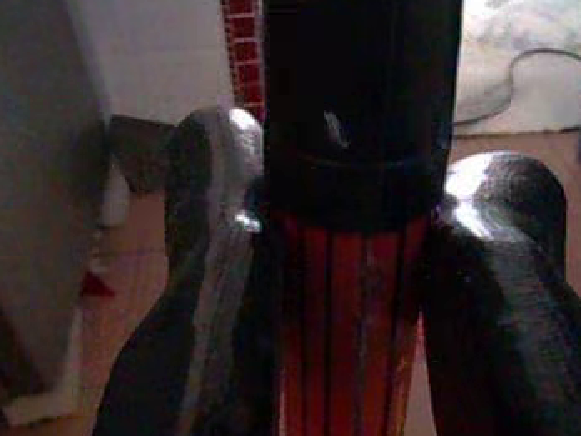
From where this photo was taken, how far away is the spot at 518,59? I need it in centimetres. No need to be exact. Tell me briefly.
Roughly 159 cm from the viewpoint.
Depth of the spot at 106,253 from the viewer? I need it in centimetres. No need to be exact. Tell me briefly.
119 cm or so.
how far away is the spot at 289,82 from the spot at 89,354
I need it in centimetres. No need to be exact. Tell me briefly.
103 cm or so.
